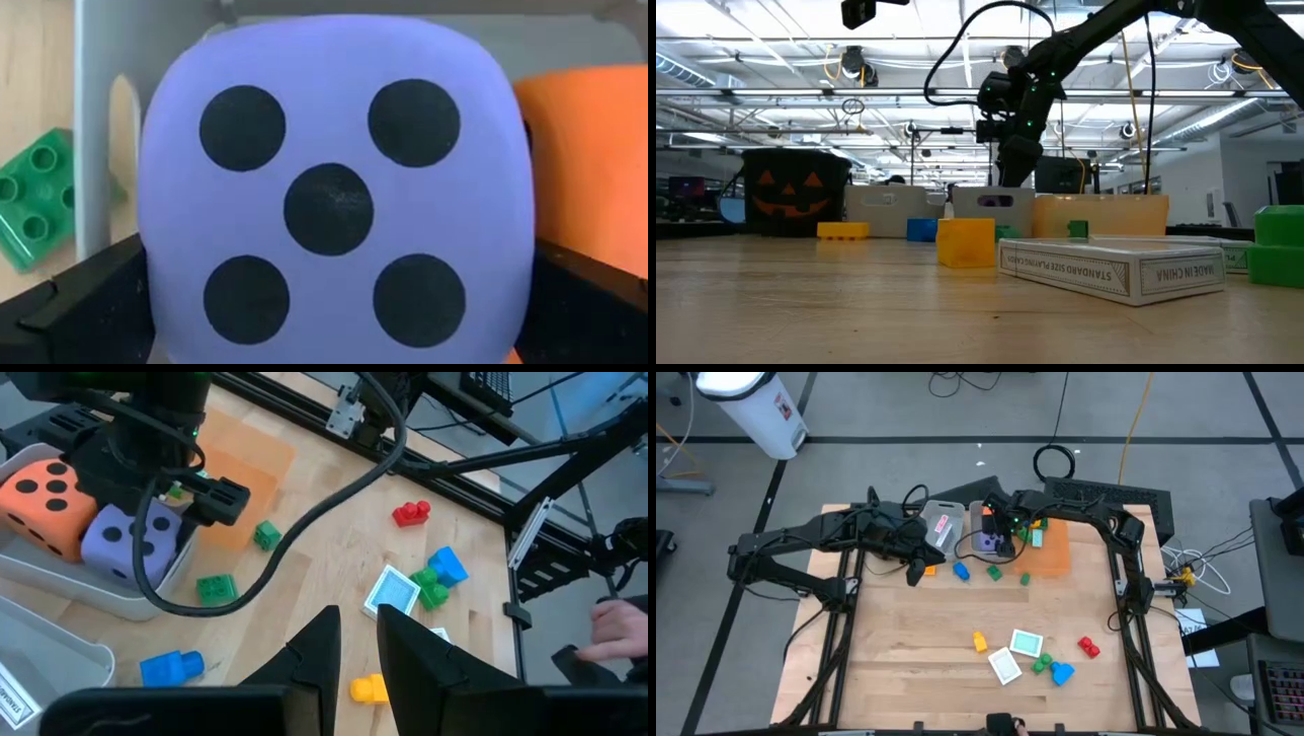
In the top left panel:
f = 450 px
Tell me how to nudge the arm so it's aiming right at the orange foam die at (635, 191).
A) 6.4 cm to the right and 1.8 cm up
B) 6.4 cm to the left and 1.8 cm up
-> A)
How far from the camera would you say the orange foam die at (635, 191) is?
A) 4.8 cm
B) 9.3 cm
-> B)
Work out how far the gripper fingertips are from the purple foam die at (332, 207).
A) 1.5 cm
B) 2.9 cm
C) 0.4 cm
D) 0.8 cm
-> B)
